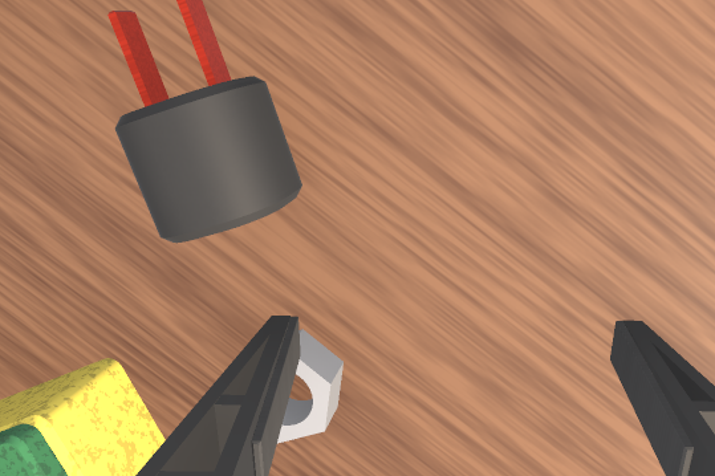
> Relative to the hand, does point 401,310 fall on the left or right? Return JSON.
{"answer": "left"}
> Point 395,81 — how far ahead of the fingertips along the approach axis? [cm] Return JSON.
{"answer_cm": 1.3}
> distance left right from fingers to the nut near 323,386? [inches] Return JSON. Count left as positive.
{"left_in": 1.0}
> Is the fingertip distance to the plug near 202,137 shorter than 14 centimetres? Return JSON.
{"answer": true}
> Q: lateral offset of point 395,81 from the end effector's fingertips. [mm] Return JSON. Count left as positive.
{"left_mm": 12}
